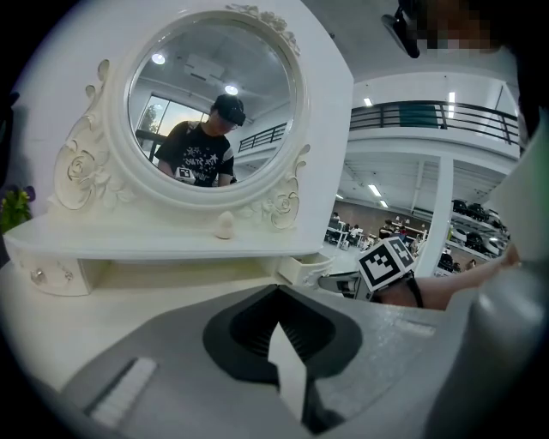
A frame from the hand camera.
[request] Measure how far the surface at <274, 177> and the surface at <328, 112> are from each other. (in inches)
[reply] 17.4 inches
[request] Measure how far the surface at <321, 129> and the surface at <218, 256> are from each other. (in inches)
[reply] 22.6 inches
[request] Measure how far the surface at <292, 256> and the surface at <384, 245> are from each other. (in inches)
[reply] 8.6 inches
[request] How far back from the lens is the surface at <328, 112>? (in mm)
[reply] 456 millimeters
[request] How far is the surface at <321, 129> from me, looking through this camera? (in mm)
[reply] 452 millimeters
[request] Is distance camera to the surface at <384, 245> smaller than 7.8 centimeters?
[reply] no
